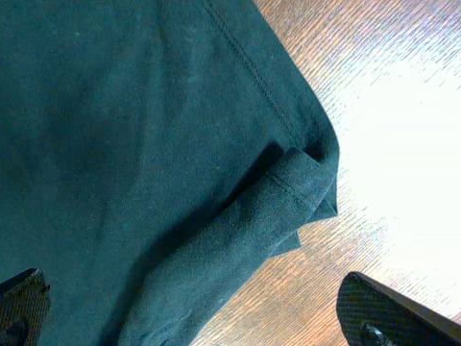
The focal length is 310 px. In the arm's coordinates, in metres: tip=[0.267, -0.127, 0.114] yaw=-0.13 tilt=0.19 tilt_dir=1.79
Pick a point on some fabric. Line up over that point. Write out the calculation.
Fabric: at (113, 155)
Spot straight below the gripper: (206, 179)
Error right in the picture ≈ -0.063 m
Error up in the picture ≈ 0.016 m
Picture right, in the arm's axes = (cos(yaw), sin(yaw)) = (cos(-0.13), sin(-0.13)) = (0.992, -0.130)
Picture up, in the arm's axes = (-sin(yaw), cos(yaw)) = (0.130, 0.992)
Move = error right * picture right + error up * picture up = -0.063 * (0.992, -0.130) + 0.016 * (0.130, 0.992) = (-0.060, 0.024) m
Target = tip + move = (0.267, -0.127) + (-0.060, 0.024) = (0.207, -0.103) m
Length of the move = sqrt((-0.060)^2 + 0.024^2) = 0.065 m
Lined up to begin with (within 0.02 m)? 0.065 >= 0.02, so no
